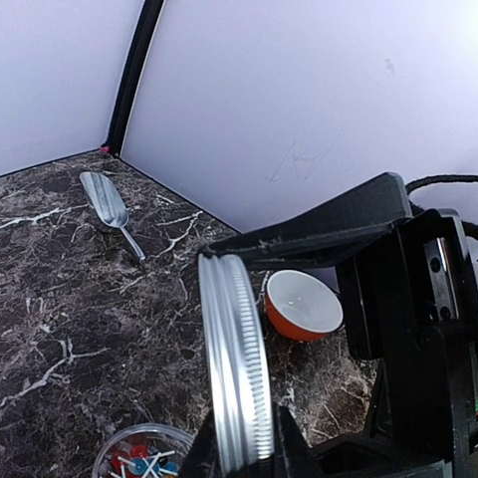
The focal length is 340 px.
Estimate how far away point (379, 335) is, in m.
0.14
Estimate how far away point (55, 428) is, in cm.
25.3
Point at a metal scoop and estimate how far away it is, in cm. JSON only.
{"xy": [104, 196], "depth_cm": 49.7}
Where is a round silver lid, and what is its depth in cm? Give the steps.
Location: (236, 358)
Edge pixels: (209, 365), (265, 358)
Size in pixels = sqrt((265 - 209)^2 + (365 - 358)^2) = 56 px
Actual size: about 1.2 cm
Depth = focal length * actual size / size in pixels = 340 * 1.2 / 56 = 7.3 cm
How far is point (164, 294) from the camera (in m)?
0.45
